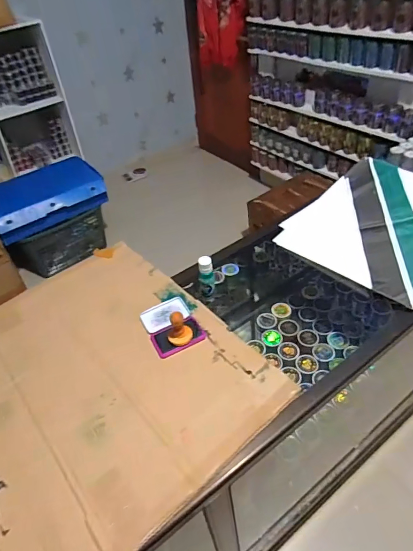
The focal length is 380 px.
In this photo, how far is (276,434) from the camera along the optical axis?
2.045 ft

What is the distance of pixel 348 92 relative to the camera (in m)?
2.024

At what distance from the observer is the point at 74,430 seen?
66.2 cm

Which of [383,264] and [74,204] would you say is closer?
[383,264]

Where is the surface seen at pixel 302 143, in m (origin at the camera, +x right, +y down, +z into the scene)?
(0.589, -0.812, 2.321)

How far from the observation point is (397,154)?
1.542 m

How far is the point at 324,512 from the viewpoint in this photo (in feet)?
4.484

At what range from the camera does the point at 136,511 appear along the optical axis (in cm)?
55.4

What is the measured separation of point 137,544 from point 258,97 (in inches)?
98.05

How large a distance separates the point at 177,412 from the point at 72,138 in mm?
2498

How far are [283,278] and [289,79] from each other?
131.6 centimetres

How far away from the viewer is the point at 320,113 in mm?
2087

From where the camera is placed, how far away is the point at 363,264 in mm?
861

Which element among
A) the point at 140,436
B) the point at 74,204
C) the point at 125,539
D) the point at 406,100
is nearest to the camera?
the point at 125,539

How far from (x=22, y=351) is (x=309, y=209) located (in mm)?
780

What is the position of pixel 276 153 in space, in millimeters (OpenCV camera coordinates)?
(475, -825, 2547)

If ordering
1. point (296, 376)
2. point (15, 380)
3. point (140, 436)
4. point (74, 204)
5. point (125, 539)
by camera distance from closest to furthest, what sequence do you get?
point (125, 539), point (140, 436), point (15, 380), point (296, 376), point (74, 204)

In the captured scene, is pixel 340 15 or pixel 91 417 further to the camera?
pixel 340 15

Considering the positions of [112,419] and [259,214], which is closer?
[112,419]

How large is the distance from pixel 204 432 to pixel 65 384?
0.293 m

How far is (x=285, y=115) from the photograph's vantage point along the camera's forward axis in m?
2.337

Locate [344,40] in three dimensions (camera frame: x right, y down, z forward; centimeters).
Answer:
(65.5, -111.5, 178.2)

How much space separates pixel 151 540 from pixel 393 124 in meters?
1.908
